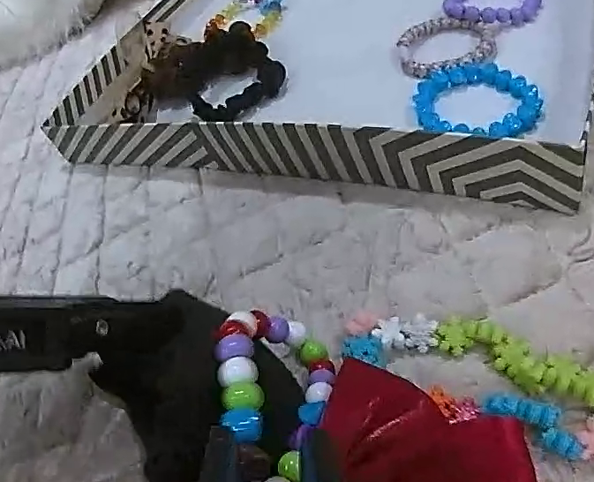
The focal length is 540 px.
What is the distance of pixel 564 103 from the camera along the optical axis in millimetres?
233

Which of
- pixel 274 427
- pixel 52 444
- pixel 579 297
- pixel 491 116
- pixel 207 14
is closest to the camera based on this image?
pixel 274 427

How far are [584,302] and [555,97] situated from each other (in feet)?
0.38

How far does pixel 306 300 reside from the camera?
0.698ft

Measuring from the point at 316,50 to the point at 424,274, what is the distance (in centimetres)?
18.9

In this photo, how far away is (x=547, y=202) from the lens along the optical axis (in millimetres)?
198

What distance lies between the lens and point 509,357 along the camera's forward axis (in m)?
0.16

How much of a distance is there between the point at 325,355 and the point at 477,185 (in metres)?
0.09

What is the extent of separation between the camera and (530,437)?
14.5cm

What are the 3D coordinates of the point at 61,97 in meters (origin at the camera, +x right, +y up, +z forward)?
(-0.214, 0.138, 0.460)

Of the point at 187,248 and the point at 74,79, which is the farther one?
the point at 74,79

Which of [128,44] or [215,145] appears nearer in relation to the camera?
[215,145]

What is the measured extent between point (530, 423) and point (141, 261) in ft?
0.63

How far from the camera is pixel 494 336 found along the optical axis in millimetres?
165

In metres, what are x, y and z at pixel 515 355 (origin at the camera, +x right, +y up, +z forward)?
(0.070, -0.035, 0.161)

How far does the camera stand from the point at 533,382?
15.1cm

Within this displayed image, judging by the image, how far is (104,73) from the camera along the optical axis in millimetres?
371
